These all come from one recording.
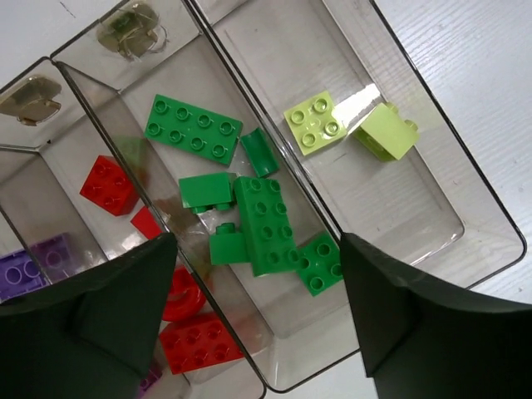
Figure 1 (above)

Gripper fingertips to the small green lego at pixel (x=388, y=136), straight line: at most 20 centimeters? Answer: Yes
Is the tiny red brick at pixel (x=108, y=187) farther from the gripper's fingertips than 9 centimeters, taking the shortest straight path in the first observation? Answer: Yes
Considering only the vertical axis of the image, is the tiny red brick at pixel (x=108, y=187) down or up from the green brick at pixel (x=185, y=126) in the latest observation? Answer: down
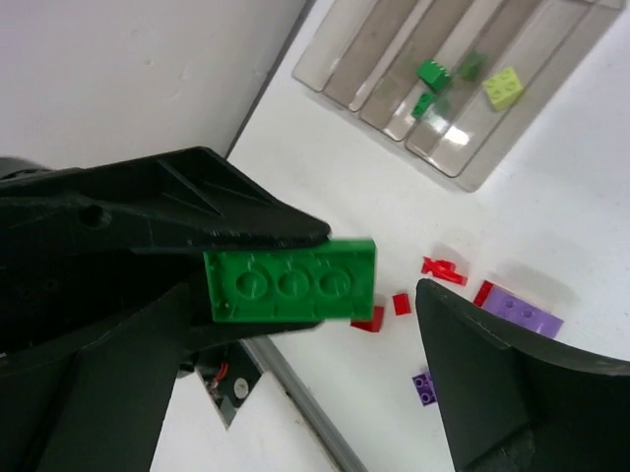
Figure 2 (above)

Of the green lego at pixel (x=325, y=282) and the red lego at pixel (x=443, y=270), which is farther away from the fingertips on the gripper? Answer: red lego
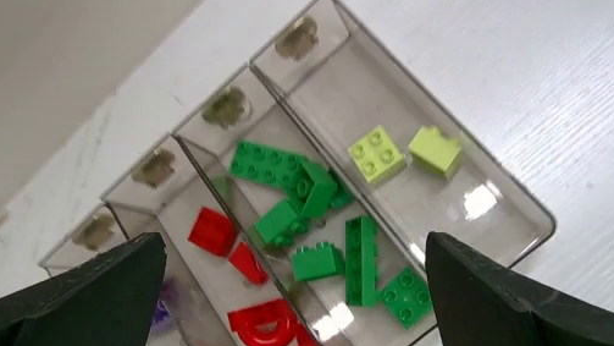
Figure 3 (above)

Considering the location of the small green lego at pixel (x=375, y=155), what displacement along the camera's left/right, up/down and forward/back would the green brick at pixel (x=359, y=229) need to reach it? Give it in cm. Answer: right: 1.2; up: 5.4; forward: 0.7
